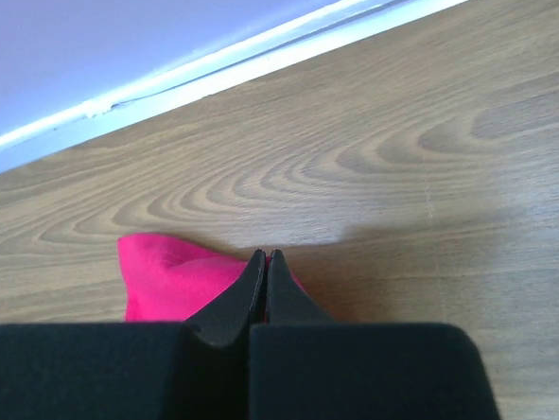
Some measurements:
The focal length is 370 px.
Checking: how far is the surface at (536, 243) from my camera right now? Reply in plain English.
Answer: About 16 centimetres from the camera.
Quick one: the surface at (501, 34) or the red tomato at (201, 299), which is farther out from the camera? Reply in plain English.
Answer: I don't see any red tomato in this image.
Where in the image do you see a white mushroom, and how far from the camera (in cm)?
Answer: I don't see any white mushroom in this image.
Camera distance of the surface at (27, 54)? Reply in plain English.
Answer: Close to 21 centimetres.
